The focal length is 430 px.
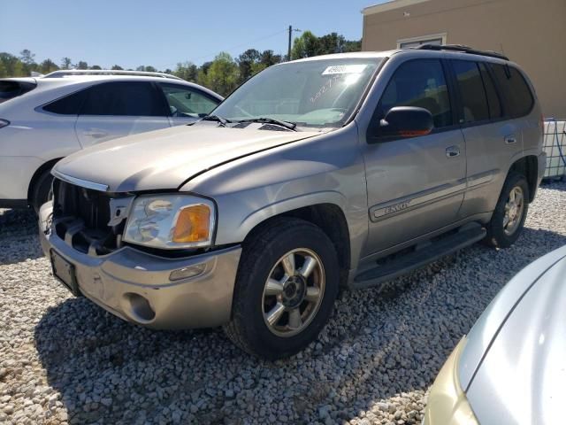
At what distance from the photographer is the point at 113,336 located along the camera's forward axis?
2.75m

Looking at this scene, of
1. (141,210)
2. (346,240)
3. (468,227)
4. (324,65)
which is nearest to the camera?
(141,210)

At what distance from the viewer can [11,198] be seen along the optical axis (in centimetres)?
435

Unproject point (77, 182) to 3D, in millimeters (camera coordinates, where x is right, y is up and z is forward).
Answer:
(-1126, 162, 2377)

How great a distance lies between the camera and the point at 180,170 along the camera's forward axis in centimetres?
213

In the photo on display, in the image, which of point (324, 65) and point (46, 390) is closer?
point (46, 390)

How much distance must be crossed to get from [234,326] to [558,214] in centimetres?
535

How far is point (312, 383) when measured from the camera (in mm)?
2340

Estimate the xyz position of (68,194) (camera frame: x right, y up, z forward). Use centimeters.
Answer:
(-129, 11, 261)

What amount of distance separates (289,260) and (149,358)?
1.03 m

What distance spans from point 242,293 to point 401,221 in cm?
134

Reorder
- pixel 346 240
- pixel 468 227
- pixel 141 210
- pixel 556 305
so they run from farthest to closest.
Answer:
pixel 468 227
pixel 346 240
pixel 141 210
pixel 556 305

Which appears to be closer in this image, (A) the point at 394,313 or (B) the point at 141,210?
(B) the point at 141,210

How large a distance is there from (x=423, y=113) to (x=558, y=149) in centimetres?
688

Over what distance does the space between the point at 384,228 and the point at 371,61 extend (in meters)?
1.20

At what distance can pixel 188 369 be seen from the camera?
2455 mm

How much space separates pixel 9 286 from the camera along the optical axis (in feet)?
11.2

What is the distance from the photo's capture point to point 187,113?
5594mm

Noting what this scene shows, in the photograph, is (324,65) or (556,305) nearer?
(556,305)

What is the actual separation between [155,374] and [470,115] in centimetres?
307

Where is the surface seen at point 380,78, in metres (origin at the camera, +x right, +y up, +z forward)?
(0.65, 0.89, 2.89)

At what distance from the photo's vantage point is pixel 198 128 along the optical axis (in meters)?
3.07

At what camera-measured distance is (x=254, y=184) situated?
2.15m
